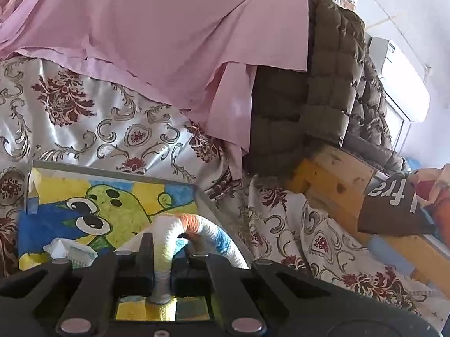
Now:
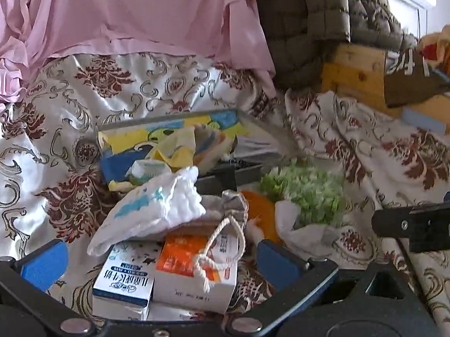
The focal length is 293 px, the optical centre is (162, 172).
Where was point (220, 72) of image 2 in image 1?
[191, 136]
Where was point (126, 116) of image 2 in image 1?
[71, 157]
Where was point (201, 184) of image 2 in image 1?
hidden
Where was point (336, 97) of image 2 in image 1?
[307, 204]
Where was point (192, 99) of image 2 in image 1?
[150, 161]
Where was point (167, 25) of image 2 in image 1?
[152, 60]
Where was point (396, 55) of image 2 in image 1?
[385, 177]
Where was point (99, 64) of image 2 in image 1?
[64, 80]
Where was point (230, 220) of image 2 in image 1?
out of view
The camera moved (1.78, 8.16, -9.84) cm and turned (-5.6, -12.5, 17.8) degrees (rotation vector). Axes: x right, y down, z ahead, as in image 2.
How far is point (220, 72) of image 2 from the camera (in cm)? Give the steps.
Same point in image 1: (191, 136)
Lens distortion: too large to triangulate
Estimated depth ~ 76.3 cm
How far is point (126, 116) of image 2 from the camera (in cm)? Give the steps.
Same point in image 1: (71, 157)
Lens distortion: small
Corrected for the turn = (71, 157) rotated by (5.6, 12.5, -17.8) degrees = (132, 148)
Parallax in y = 148 - 116 = 32 px
Pixels from centre = 148 - 172 = -24 px
Depth = (focal length * move down - pixels from centre * move ahead) / parallax = (293 * 8.16 - (-24) * (-9.84)) / 32 = (2390.88 - 236.16) / 32 = 2154.72 / 32 = 67.3 cm
